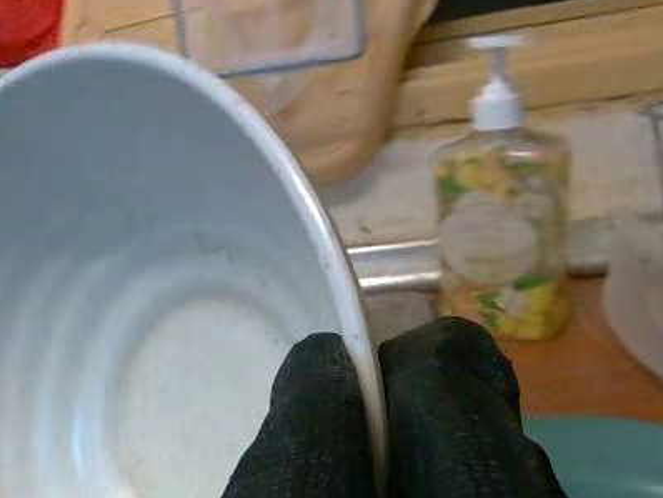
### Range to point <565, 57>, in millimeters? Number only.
506

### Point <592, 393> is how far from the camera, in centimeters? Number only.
35.3

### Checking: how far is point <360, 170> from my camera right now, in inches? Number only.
20.7

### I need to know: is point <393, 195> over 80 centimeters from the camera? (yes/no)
No.

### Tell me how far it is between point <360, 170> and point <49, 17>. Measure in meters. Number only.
0.289

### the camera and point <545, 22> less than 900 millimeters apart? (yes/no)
Yes.

